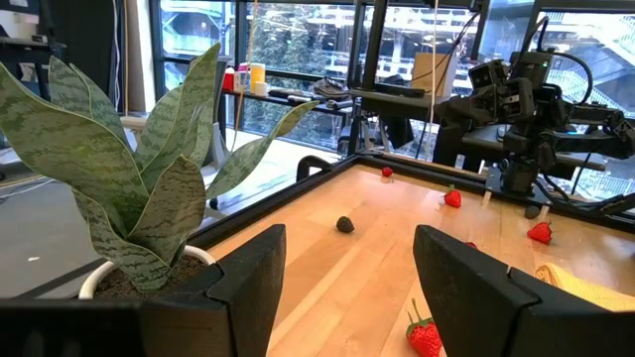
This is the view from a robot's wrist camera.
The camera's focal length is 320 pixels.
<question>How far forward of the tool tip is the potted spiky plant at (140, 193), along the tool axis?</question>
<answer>The potted spiky plant at (140, 193): 7.3 cm.</answer>
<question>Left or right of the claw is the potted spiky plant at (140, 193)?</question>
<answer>Left, judging by the image.</answer>
